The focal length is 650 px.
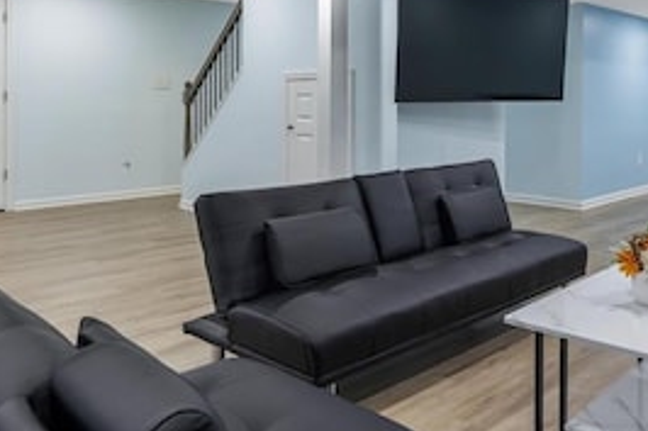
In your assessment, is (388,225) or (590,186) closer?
(388,225)

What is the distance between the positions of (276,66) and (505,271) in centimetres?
389

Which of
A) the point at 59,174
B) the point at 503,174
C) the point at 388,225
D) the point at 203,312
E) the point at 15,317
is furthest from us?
the point at 59,174

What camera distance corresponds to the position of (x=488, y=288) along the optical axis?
3025 millimetres

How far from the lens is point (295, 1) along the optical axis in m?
6.02

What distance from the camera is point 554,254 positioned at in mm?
3374

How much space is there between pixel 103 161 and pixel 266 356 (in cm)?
621

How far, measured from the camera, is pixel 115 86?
8.32 m

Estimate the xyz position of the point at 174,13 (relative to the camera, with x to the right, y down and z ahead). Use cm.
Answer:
(-182, -261, 860)

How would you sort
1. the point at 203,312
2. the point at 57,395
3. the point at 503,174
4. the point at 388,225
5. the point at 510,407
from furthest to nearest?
the point at 503,174, the point at 203,312, the point at 388,225, the point at 510,407, the point at 57,395

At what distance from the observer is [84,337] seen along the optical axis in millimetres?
1591

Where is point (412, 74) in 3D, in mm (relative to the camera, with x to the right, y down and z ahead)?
(663, -1053, 4718)

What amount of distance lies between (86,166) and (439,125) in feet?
14.9

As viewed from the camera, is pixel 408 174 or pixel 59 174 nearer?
pixel 408 174

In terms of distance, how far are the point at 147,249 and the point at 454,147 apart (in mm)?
2600

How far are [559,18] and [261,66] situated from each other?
2.93m

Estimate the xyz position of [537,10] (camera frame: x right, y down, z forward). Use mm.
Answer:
(1804, -1742, 5111)

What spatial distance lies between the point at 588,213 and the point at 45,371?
20.4ft

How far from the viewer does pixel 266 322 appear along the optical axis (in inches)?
106

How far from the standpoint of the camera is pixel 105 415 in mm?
1087

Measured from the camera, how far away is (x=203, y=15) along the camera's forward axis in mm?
8822

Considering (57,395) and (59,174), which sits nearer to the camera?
(57,395)

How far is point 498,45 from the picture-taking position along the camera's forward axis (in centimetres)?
500
